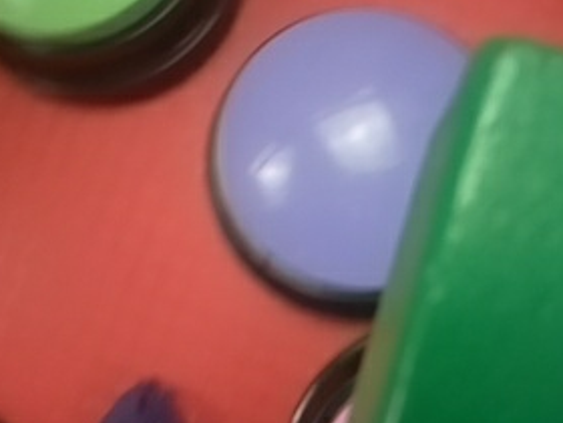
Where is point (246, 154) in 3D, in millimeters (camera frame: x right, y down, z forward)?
(-9, -14, 163)

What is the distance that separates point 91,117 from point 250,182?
7.0 centimetres

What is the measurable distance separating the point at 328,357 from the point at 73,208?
8.7 cm

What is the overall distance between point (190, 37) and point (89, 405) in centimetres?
11.0

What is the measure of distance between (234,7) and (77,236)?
82 millimetres

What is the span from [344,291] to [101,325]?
77 millimetres

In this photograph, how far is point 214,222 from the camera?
0.198m

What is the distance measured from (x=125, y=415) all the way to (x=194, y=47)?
0.351 feet

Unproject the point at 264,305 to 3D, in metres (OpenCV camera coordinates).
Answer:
(-0.005, 0.027, 0.192)

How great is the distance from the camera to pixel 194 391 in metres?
0.192

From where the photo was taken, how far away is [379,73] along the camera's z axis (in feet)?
0.521

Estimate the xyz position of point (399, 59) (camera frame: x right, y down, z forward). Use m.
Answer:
(0.028, -0.036, 0.159)

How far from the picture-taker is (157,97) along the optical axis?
205mm

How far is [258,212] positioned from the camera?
162 millimetres

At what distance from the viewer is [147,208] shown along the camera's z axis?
0.660 ft

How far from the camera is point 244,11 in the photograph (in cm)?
20.5

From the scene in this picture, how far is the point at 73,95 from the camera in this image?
0.208 meters

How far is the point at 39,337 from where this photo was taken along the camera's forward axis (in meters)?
0.200
